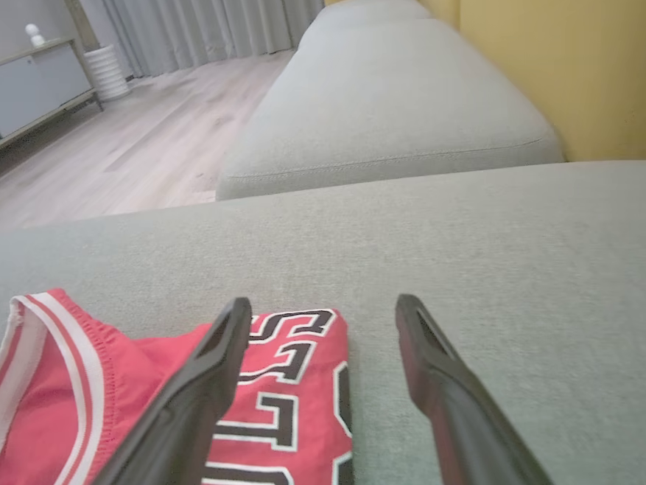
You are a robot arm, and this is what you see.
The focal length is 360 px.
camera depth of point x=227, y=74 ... 2.999 m
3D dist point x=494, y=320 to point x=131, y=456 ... 0.226 m
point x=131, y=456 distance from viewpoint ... 0.057 m
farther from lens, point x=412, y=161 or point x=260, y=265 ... point x=412, y=161
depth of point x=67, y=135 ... 2.407 m
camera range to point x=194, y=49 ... 3.498 m
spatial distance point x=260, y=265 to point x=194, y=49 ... 3.837 m
